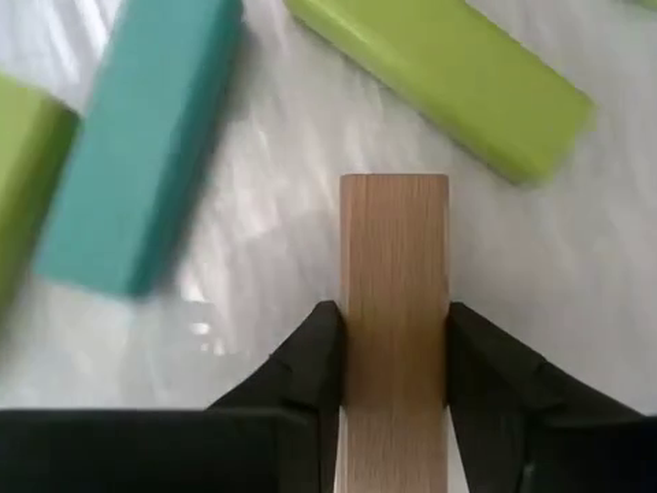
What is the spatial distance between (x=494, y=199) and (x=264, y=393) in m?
0.081

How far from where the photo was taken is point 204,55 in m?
0.100

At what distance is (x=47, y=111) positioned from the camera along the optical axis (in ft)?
0.329

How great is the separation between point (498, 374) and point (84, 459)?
0.185ft

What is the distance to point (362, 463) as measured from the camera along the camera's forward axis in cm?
9.1

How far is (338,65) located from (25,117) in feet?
0.245

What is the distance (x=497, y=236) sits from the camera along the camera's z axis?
11.6 centimetres

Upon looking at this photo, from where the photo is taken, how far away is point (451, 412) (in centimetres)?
9.0

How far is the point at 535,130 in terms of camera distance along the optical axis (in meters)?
0.102

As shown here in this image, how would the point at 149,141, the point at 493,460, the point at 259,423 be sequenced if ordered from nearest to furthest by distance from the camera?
1. the point at 259,423
2. the point at 493,460
3. the point at 149,141

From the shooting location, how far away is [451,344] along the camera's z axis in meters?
0.088

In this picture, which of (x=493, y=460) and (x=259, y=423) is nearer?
(x=259, y=423)

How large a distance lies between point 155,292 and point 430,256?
0.069 meters

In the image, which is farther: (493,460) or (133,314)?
(133,314)

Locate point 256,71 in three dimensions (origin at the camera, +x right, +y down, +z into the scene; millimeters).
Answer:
(-19, -46, 116)

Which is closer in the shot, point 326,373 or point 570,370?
point 326,373

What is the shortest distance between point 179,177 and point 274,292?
0.118 ft

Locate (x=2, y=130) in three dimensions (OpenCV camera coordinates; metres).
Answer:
(-0.072, -0.026, 0.099)

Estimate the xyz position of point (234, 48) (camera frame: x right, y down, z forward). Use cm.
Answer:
(-2.2, -4.7, 10.6)

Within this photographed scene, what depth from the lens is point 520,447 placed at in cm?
6.0

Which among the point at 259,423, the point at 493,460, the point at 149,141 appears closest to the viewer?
the point at 259,423

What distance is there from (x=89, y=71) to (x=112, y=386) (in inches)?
3.19

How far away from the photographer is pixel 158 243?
3.98 inches
